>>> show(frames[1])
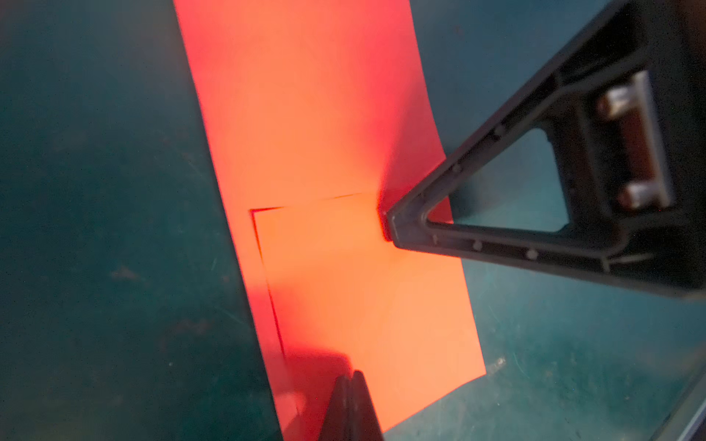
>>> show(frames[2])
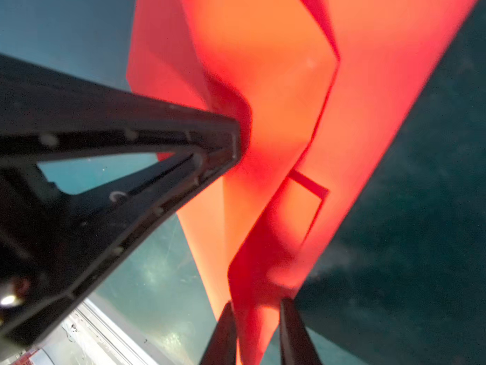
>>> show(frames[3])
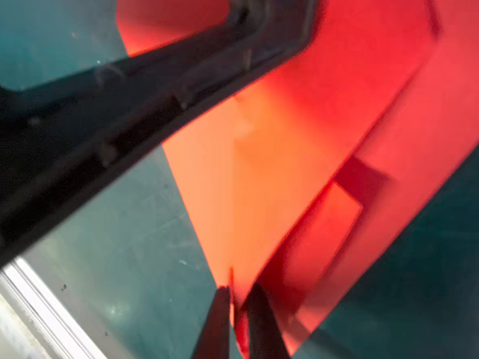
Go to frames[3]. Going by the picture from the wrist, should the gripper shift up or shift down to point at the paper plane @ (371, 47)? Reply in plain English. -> Shift up, then it points at the paper plane @ (371, 47).
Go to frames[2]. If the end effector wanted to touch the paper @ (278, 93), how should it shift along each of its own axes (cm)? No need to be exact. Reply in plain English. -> Travel 1 centimetre to the right, 8 centimetres up and 1 centimetre forward.
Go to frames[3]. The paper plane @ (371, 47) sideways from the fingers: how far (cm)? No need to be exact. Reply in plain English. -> Roughly 3 centimetres to the right for the paper plane @ (371, 47).
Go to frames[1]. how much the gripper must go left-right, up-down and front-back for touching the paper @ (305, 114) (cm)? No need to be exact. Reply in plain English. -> You'd move 2 centimetres to the left, 8 centimetres up and 4 centimetres forward.
